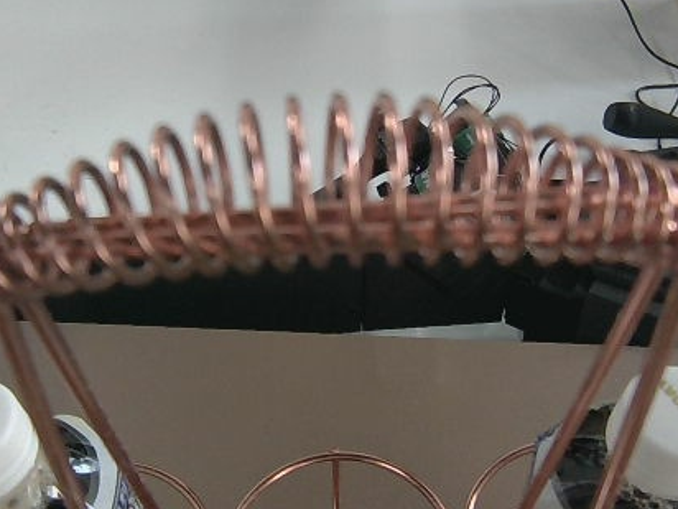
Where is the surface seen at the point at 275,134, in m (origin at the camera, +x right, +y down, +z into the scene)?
(-0.067, -0.126, 0.809)

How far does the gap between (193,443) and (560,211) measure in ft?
1.22

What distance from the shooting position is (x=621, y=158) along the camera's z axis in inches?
3.75

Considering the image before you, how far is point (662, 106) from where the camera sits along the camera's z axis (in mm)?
839

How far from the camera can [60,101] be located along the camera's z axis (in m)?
0.85

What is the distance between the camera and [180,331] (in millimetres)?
487

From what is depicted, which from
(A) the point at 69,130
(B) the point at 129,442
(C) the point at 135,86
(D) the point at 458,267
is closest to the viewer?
(B) the point at 129,442

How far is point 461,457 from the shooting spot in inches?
16.63

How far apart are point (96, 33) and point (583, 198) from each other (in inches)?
37.92

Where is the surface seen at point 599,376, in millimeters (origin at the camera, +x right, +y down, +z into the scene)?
(48, 23, 142)

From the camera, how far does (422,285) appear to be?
54.5cm

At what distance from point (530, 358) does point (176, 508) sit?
0.23m

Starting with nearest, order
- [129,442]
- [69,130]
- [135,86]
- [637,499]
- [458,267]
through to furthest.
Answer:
[637,499] < [129,442] < [458,267] < [69,130] < [135,86]

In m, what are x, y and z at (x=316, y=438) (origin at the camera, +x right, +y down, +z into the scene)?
(-0.013, 0.105, 0.431)

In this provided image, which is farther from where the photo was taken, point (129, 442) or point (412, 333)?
point (412, 333)

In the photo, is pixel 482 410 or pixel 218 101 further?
pixel 218 101

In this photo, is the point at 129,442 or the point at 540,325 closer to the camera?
the point at 129,442

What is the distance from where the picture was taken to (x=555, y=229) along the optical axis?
0.304ft

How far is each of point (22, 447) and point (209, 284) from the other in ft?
1.08

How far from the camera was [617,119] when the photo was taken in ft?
2.44

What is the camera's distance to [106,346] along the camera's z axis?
0.48 meters

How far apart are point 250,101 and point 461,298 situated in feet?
1.32

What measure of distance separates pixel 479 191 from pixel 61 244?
5.1 centimetres
